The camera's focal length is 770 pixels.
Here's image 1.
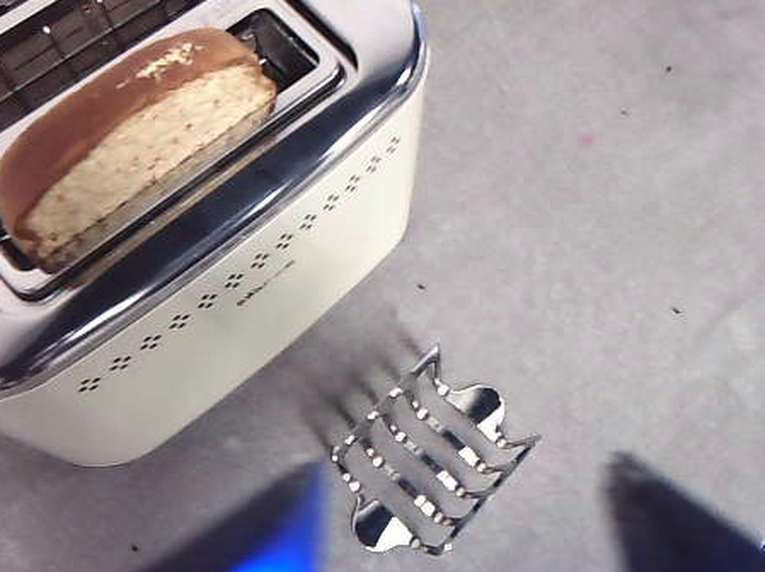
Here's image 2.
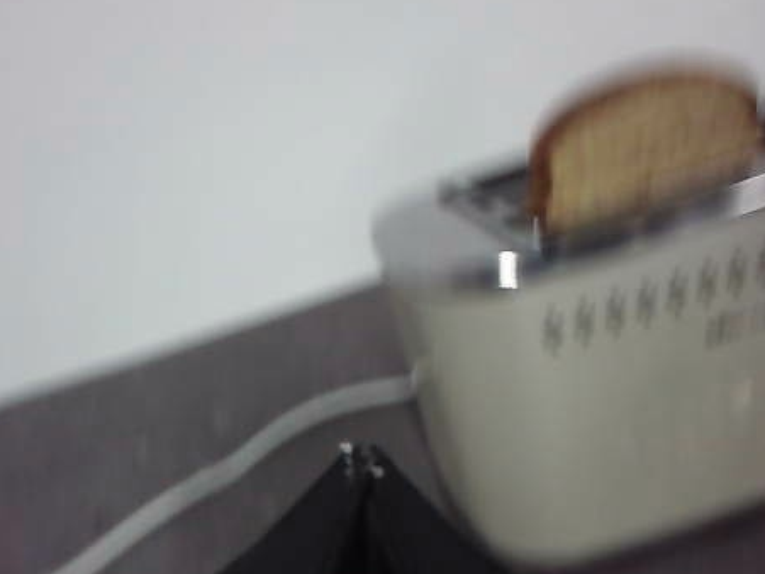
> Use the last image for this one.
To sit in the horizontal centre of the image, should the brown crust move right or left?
Left.
